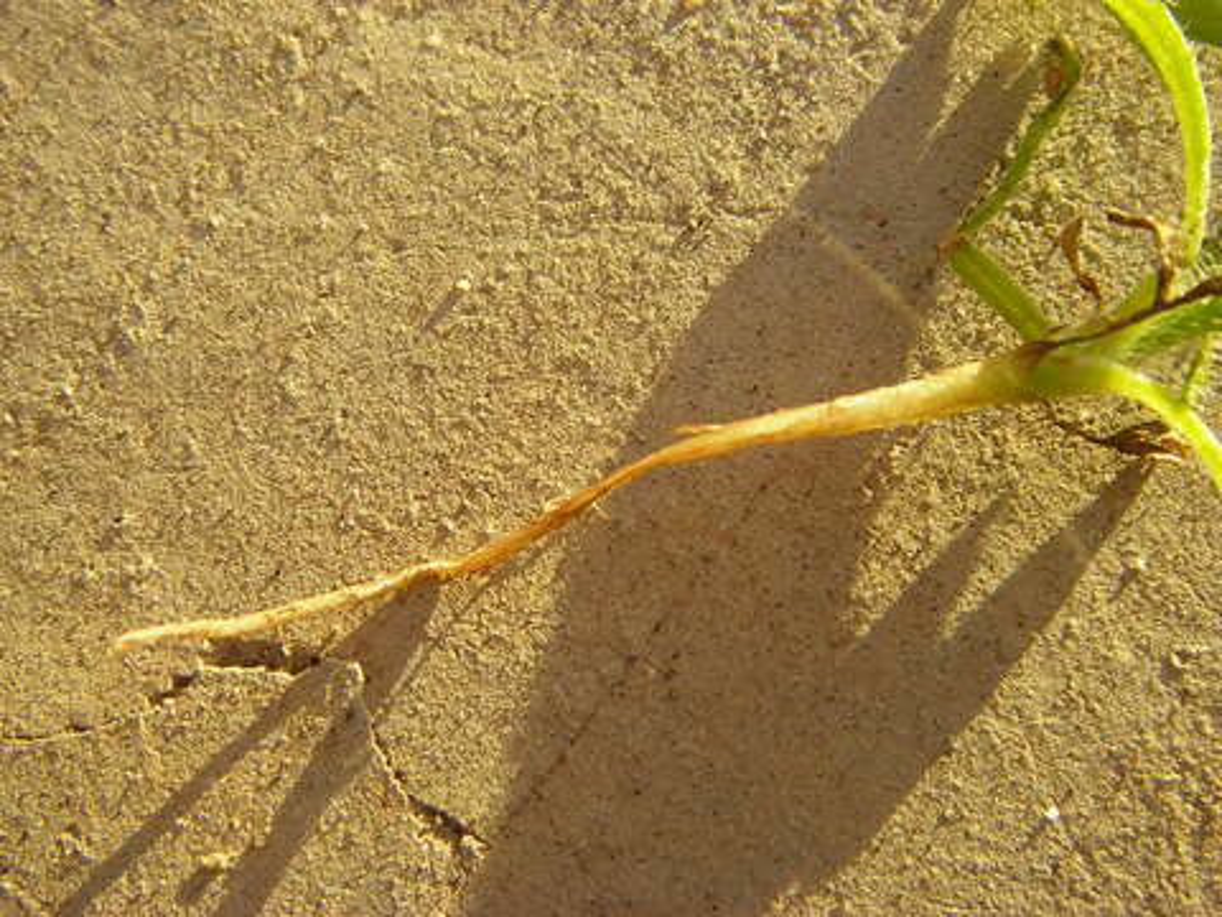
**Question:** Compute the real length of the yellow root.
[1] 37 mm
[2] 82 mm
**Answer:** 2

